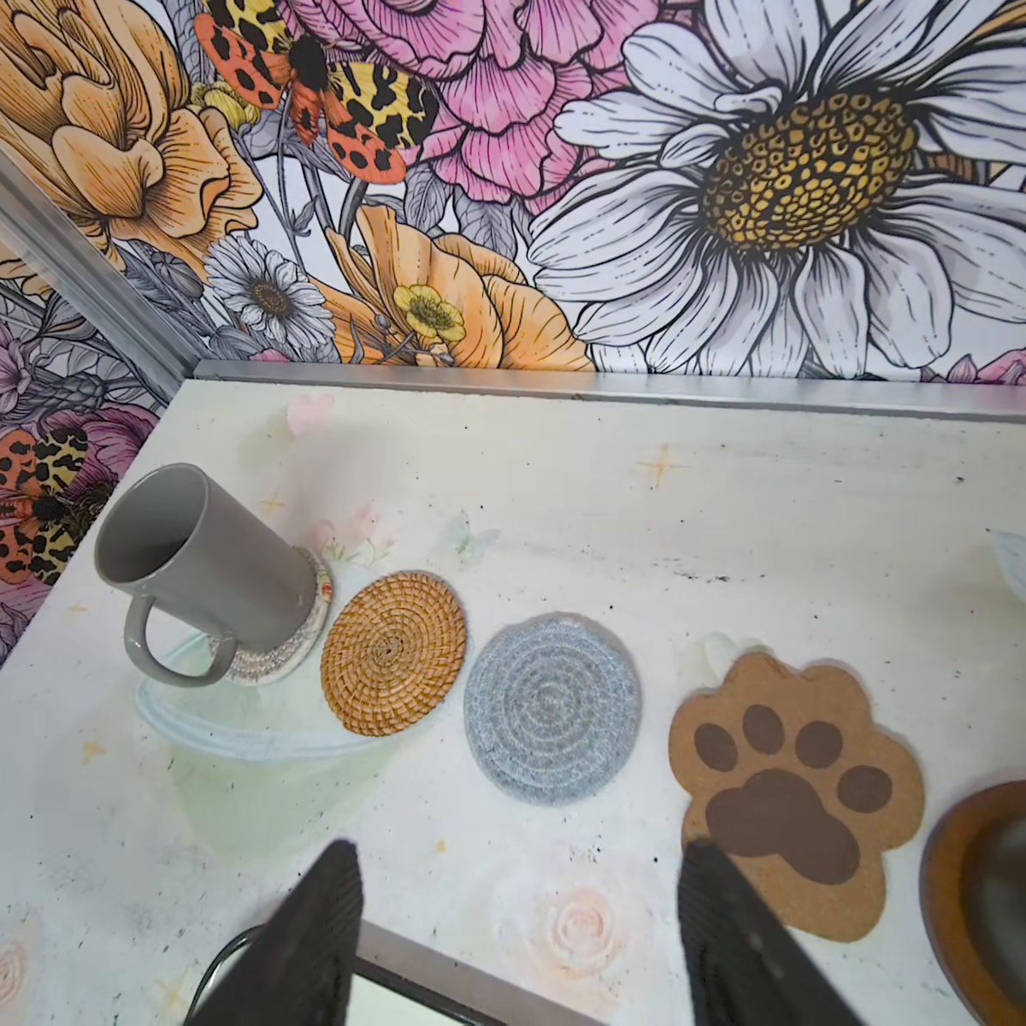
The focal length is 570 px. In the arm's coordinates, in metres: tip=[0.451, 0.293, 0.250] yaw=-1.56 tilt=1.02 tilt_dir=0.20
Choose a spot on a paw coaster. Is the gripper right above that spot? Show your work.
Paw coaster: pixel (795, 791)
Spot straight below the gripper: (650, 891)
Offset right in the image ≈ 0.077 m
Offset up in the image ≈ 0.040 m
Image right, in the arm's axes = (cos(yaw), sin(yaw)) = (cos(-1.56), sin(-1.56)) = (0.011, -1.000)
Image up, in the arm's axes = (-sin(yaw), cos(yaw)) = (1.000, 0.011)
Move = offset right × image right + offset up × image up = 0.077 × (0.011, -1.000) + 0.040 × (1.000, 0.011) = (0.041, -0.077) m
Target = tip + move = (0.451, 0.293) + (0.041, -0.077) = (0.492, 0.216) m
Length of the move = √(0.041² + (-0.077)²) = 0.087 m
Lined up (within 0.02 m)? 0.087 ≥ 0.02, so no
